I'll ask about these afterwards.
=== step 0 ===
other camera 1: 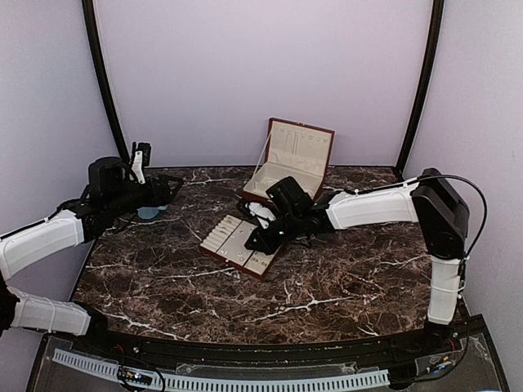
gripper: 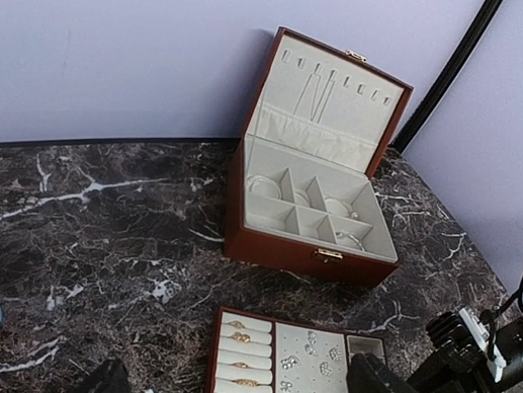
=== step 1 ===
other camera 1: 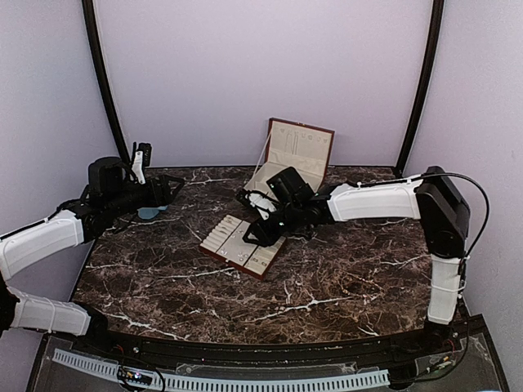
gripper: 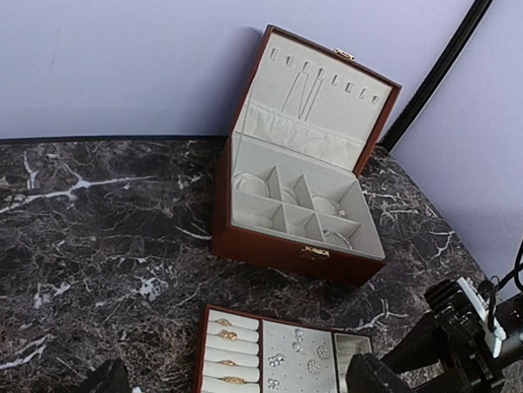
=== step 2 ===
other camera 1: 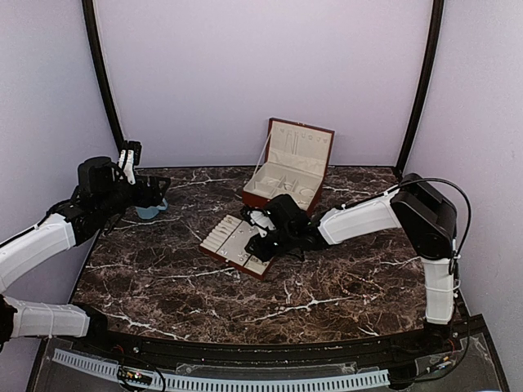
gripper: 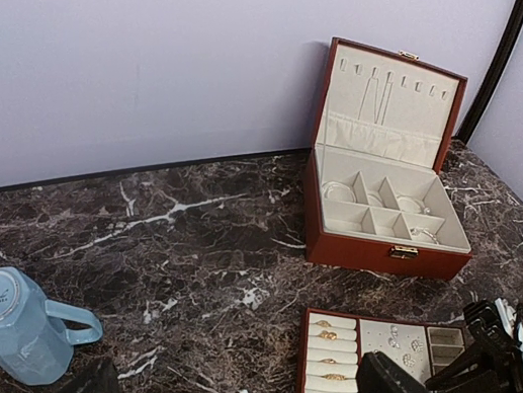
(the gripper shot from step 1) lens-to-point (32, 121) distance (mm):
407
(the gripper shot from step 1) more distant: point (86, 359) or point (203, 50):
point (203, 50)
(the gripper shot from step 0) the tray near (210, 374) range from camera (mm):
285
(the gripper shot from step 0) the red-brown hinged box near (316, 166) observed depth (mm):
538
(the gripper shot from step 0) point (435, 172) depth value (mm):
875
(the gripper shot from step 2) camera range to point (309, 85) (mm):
557
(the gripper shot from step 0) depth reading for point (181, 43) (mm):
439
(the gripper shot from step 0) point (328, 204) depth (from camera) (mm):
566
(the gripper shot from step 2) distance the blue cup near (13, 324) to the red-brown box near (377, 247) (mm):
388
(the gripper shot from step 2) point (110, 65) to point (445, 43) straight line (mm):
639
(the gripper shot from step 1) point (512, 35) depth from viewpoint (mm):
629
